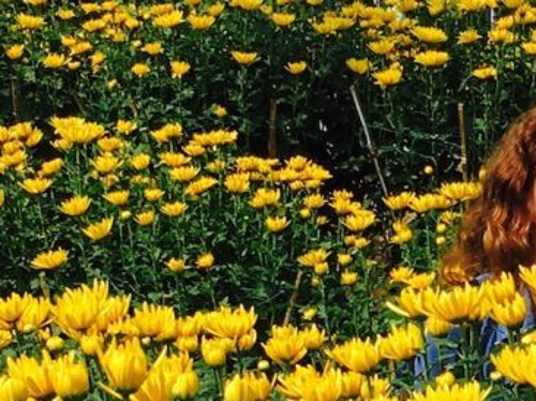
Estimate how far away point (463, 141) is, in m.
6.445
